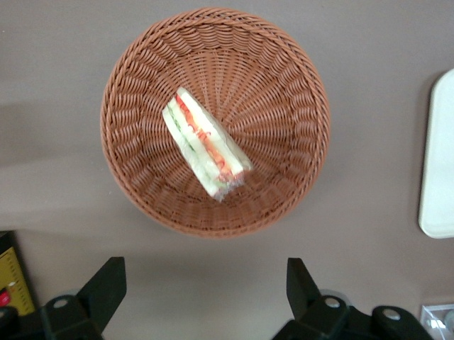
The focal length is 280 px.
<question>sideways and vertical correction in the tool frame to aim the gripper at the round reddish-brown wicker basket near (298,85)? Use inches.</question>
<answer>It's 4.0 in right and 5.2 in up in the gripper's frame.</answer>
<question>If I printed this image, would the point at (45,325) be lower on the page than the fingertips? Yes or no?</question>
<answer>Yes.</answer>
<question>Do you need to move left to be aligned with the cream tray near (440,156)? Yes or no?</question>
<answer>no</answer>
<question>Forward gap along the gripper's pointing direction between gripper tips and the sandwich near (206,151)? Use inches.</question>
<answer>Close to 6.0 in.</answer>
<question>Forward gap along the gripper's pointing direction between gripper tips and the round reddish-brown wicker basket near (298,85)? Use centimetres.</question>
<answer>21.0 cm.</answer>
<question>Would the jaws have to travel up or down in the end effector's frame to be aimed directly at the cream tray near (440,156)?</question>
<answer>For pointing at the cream tray near (440,156), the required vertical shift in the gripper frame is up.</answer>
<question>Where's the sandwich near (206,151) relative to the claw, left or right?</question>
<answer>left</answer>
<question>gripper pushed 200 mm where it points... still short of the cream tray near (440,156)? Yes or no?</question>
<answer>yes</answer>
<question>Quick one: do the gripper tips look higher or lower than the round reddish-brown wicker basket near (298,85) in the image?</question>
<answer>The gripper tips are lower in the image.</answer>
